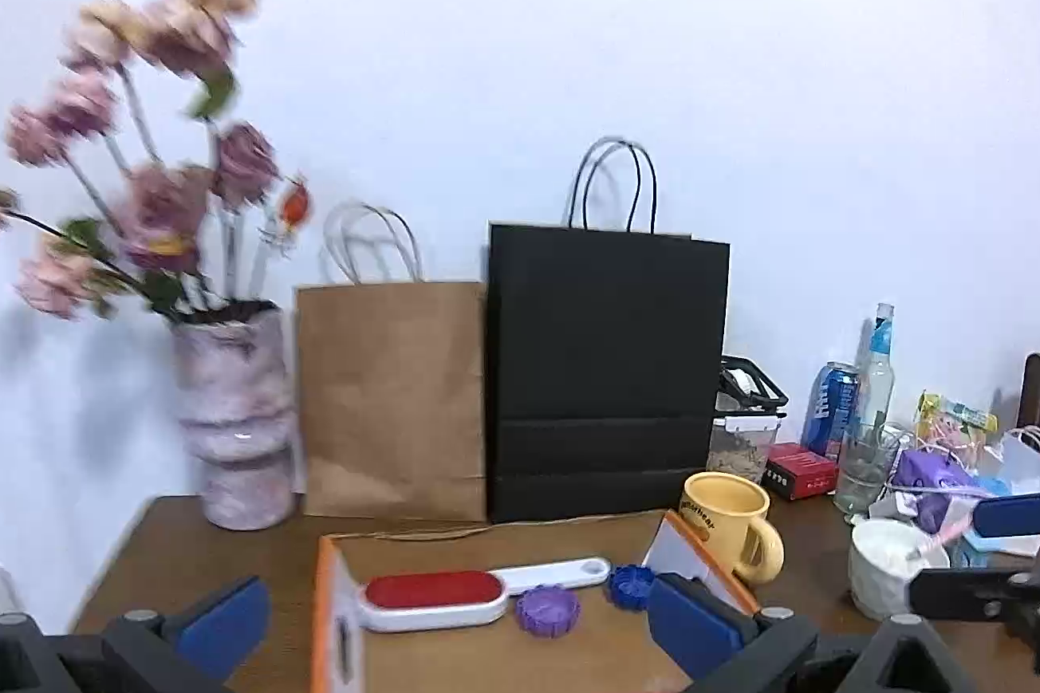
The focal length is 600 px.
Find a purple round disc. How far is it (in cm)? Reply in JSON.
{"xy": [547, 608], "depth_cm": 49.5}
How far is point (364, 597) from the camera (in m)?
0.492
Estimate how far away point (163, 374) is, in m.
0.667
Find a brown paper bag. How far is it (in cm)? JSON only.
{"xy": [390, 395], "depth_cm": 63.9}
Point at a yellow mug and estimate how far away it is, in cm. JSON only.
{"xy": [731, 522], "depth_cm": 53.9}
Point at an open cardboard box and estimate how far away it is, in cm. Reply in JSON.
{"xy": [337, 650], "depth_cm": 40.4}
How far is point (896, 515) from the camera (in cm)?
58.6
